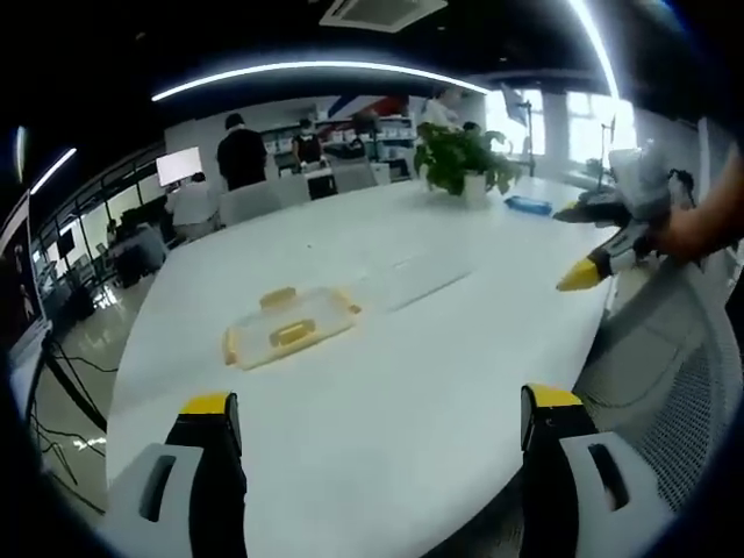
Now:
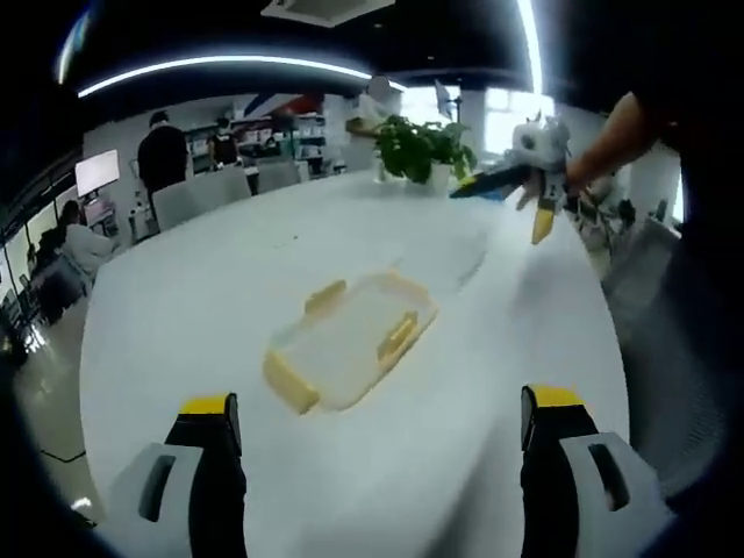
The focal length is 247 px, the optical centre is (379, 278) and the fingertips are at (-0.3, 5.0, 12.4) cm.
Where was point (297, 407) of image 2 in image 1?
[225, 360]
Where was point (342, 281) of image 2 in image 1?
[292, 289]
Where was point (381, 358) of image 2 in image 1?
[275, 346]
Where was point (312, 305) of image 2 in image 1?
[265, 302]
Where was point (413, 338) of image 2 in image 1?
[311, 341]
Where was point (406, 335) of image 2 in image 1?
[299, 335]
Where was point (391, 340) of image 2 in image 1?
[279, 334]
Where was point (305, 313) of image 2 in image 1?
[261, 307]
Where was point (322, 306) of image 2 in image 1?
[275, 305]
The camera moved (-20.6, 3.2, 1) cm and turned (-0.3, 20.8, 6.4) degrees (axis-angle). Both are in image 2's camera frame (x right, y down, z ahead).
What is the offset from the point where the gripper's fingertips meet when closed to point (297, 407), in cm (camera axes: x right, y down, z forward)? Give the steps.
In image 1: (225, 360)
Lens distortion: too large to triangulate
Depth ~ 17.1 cm
Right of the camera ~ -6.7 cm
Down from the camera ~ 10.3 cm
Offset = (right, down, depth) - fingertips = (-6.7, 10.3, 17.1) - (-0.3, 5.0, 12.4) = (-6.4, 5.3, 4.7) cm
If I closed now, would that point be between the fingertips? no
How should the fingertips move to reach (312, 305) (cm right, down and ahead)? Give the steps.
In image 1: (265, 302)
Lens distortion: too large to triangulate
Depth ~ 24.8 cm
Right of the camera ~ -7.0 cm
Down from the camera ~ 2.7 cm
Offset = (right, down, depth) - fingertips = (-7.0, 2.7, 24.8) - (-0.3, 5.0, 12.4) = (-6.7, -2.3, 12.4) cm
If I closed now, would that point be between the fingertips? no
